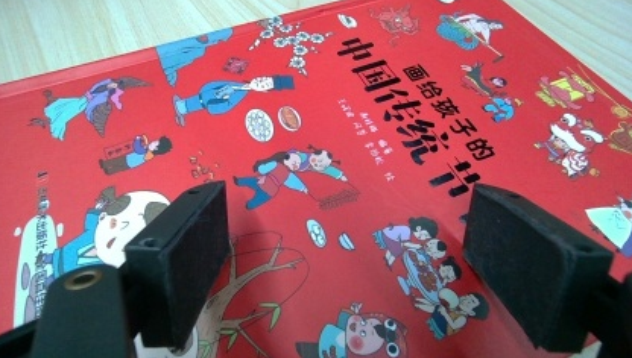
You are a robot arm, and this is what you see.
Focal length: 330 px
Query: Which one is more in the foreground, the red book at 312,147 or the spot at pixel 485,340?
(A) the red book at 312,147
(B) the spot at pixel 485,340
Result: (B) the spot at pixel 485,340
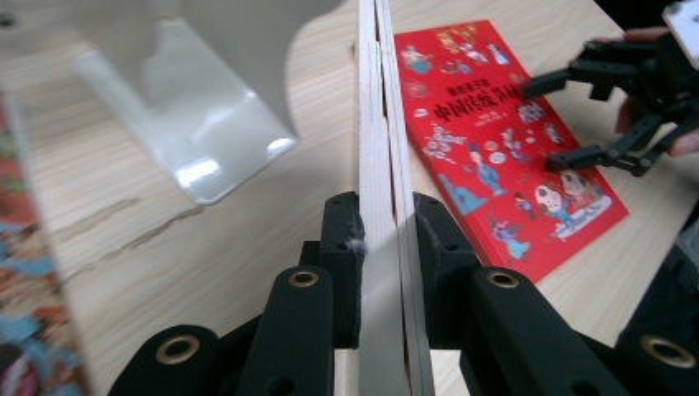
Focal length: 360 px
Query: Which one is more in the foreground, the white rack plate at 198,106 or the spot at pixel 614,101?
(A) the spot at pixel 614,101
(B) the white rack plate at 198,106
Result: (B) the white rack plate at 198,106
